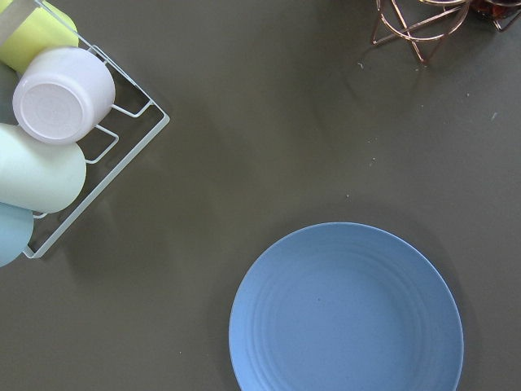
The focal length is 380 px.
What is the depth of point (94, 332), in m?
0.428
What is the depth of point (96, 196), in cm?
44.4
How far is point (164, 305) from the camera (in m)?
0.422
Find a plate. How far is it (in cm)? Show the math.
Location: (345, 313)
Endpoints: (232, 306), (457, 306)
Span in the image = 457 - 232 = 225 px
Real span ≈ 22.3 cm
Distance = focal length · real span / span in the image = 380 · 22.3 / 225 = 37.7 cm
